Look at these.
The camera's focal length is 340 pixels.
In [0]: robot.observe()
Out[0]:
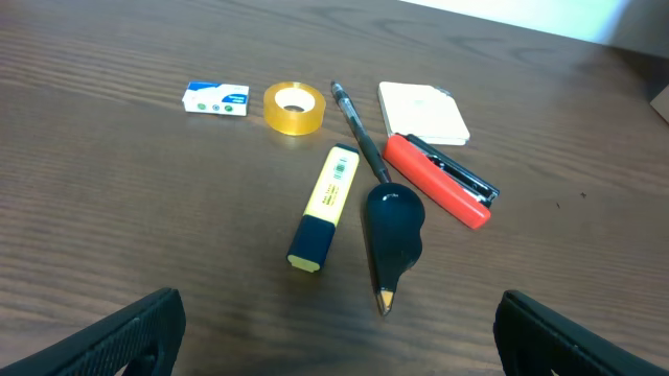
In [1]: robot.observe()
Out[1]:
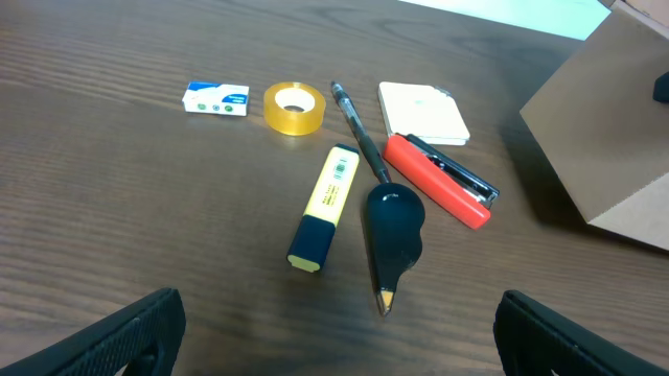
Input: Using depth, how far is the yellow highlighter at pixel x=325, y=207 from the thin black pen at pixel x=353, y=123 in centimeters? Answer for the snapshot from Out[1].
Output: About 10.7 centimetres.
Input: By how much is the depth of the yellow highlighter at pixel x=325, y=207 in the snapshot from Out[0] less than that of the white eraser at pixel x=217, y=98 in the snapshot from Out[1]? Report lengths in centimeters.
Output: 5.2 centimetres.
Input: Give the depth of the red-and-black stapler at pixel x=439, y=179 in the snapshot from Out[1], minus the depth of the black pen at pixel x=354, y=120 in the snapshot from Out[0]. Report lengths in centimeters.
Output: -4.4 centimetres.
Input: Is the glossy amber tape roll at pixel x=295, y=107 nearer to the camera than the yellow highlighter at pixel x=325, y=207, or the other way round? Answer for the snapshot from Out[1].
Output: The yellow highlighter.
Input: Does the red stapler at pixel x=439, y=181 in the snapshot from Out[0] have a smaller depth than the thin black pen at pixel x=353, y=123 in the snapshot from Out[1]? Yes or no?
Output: Yes.
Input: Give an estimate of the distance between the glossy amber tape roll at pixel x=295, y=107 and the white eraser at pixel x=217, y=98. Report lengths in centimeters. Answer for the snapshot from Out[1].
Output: About 6.8 centimetres.
